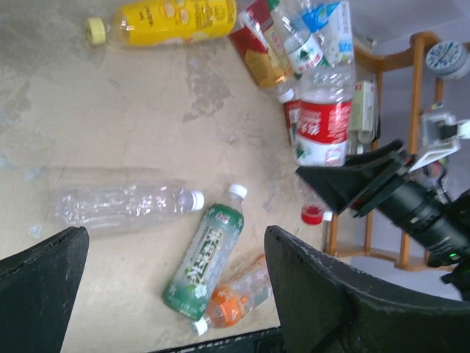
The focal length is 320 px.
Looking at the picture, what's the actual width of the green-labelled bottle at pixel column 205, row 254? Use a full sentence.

The estimated width of the green-labelled bottle at pixel column 205, row 254 is 0.063m.

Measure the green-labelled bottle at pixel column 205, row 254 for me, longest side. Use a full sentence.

Tip to tip, the green-labelled bottle at pixel column 205, row 254 measures about 0.215m.

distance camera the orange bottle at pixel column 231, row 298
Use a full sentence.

Measured from the camera, the orange bottle at pixel column 231, row 298 is 0.504m away.

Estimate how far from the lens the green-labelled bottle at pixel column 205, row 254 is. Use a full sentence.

From where the picture was taken, the green-labelled bottle at pixel column 205, row 254 is about 0.473m away.

